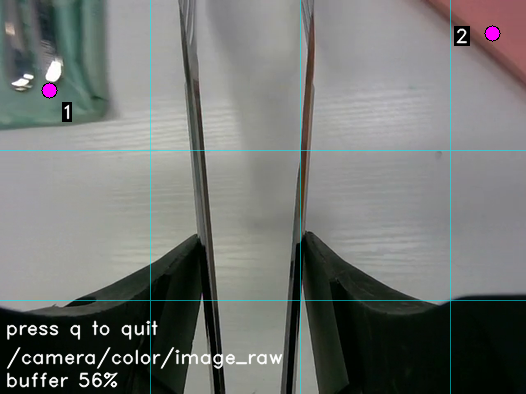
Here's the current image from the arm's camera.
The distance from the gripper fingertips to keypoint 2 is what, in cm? 18.2 cm
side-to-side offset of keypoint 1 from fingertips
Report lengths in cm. left by 13.7 cm
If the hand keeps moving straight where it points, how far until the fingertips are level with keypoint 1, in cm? 11.2 cm
